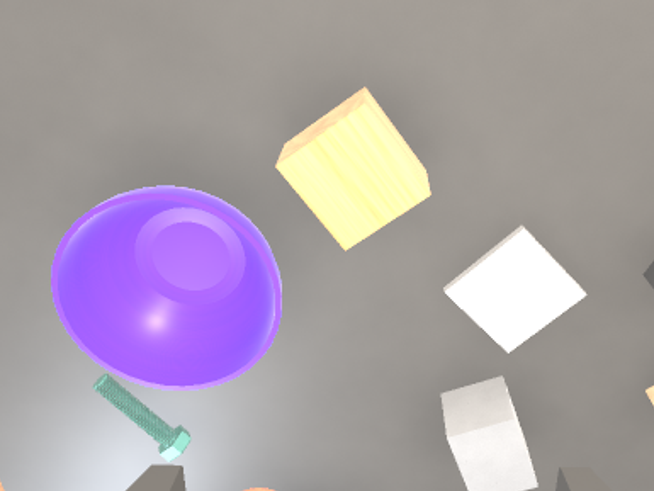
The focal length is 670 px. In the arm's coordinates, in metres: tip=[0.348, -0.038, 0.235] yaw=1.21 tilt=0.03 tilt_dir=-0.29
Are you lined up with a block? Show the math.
Block: pixel (354, 170)
Where the gripper would land: (374, 166)
Gap right in the image ≈ -0.010 m
Gap up in the image ≈ -0.002 m
Image right, in the arm's axes = (cos(yaw), sin(yaw)) = (cos(1.21), sin(1.21)) = (0.353, 0.936)
Image up, in the arm's axes = (-sin(yaw), cos(yaw)) = (-0.936, 0.353)
Move = gap right × image right + gap up × image up = -0.010 × (0.353, 0.936) + (-0.002) × (-0.936, 0.353) = (-0.002, -0.010) m
New position = tip + move = (0.348, -0.038) + (-0.002, -0.010) = (0.346, -0.048) m
Distance to move = √((-0.002)² + (-0.010)²) = 0.010 m
Lined up (within 0.02 m)? 0.010 < 0.02, so yes
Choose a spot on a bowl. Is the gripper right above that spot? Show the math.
Bowl: pixel (169, 287)
Where the gripper would land: (374, 166)
Gap right in the image ≈ -0.116 m
Gap up in the image ≈ -0.086 m
Image right, in the arm's axes = (cos(yaw), sin(yaw)) = (cos(1.21), sin(1.21)) = (0.353, 0.936)
Image up, in the arm's axes = (-sin(yaw), cos(yaw)) = (-0.936, 0.353)
Move = gap right × image right + gap up × image up = -0.116 × (0.353, 0.936) + (-0.086) × (-0.936, 0.353) = (0.040, -0.139) m
New position = tip + move = (0.348, -0.038) + (0.040, -0.139) = (0.388, -0.177) m
Distance to move = √(0.040² + (-0.139)²) = 0.145 m
Lined up (within 0.02 m)? 0.145 ≥ 0.02, so no
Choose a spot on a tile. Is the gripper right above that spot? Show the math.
Tile: pixel (515, 289)
Where the gripper would land: (374, 166)
Gap right in the image ≈ 0.082 m
Gap up in the image ≈ -0.084 m
Image right, in the arm's axes = (cos(yaw), sin(yaw)) = (cos(1.21), sin(1.21)) = (0.353, 0.936)
Image up, in the arm's axes = (-sin(yaw), cos(yaw)) = (-0.936, 0.353)
Move = gap right × image right + gap up × image up = 0.082 × (0.353, 0.936) + (-0.084) × (-0.936, 0.353) = (0.108, 0.047) m
New position = tip + move = (0.348, -0.038) + (0.108, 0.047) = (0.456, 0.009) m
Distance to move = √(0.108² + 0.047²) = 0.118 m
Lined up (within 0.02 m)? 0.118 ≥ 0.02, so no
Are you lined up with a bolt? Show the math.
Bolt: pixel (145, 417)
Where the gripper would land: (374, 166)
Gap right in the image ≈ -0.138 m
Gap up in the image ≈ -0.172 m
Image right, in the arm's axes = (cos(yaw), sin(yaw)) = (cos(1.21), sin(1.21)) = (0.353, 0.936)
Image up, in the arm's axes = (-sin(yaw), cos(yaw)) = (-0.936, 0.353)
Move = gap right × image right + gap up × image up = -0.138 × (0.353, 0.936) + (-0.172) × (-0.936, 0.353) = (0.112, -0.190) m
New position = tip + move = (0.348, -0.038) + (0.112, -0.190) = (0.460, -0.228) m
Distance to move = √(0.112² + (-0.190)²) = 0.221 m
Lined up (within 0.02 m)? 0.221 ≥ 0.02, so no
